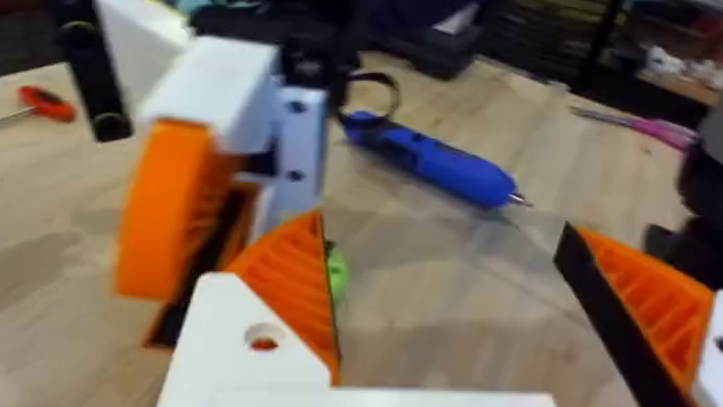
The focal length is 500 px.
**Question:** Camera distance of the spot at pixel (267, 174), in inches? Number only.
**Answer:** 8.8

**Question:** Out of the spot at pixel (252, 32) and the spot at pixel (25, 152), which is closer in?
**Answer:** spot at pixel (252, 32)

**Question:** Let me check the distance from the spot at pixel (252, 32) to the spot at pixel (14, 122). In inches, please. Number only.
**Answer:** 16.1

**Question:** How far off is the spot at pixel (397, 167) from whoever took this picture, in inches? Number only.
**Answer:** 22.5

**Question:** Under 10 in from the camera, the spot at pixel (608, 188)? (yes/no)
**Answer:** no

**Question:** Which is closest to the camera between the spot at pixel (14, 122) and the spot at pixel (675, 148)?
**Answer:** spot at pixel (14, 122)

